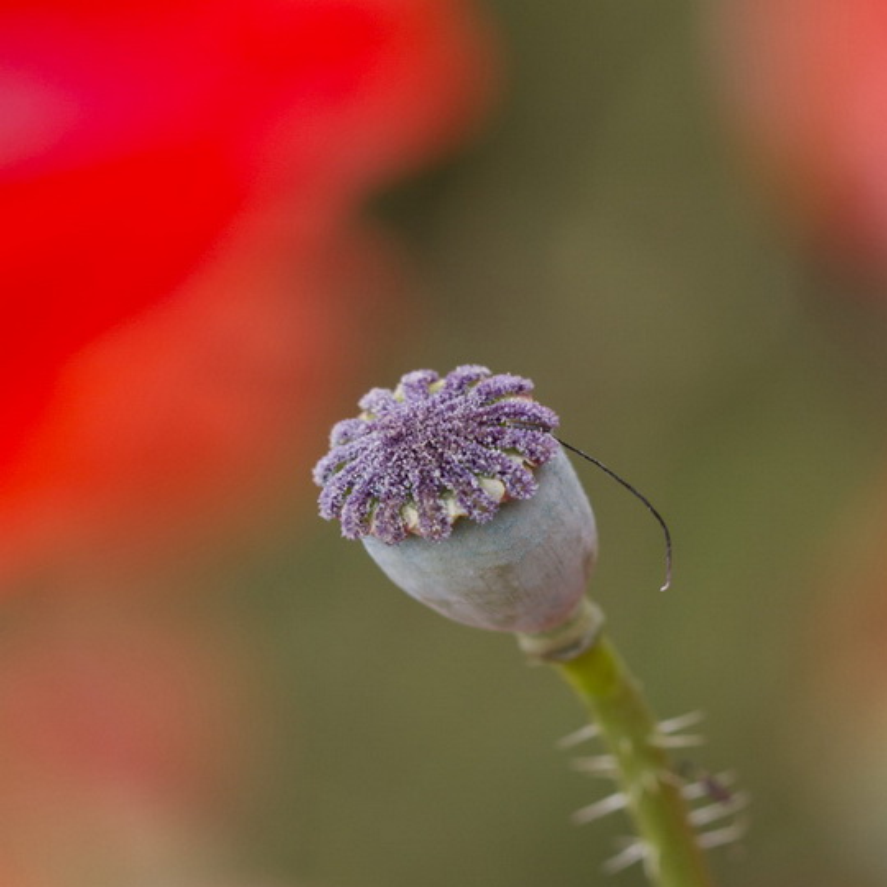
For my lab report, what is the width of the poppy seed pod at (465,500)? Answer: 1.1 centimetres
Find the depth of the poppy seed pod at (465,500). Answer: 11.9 centimetres
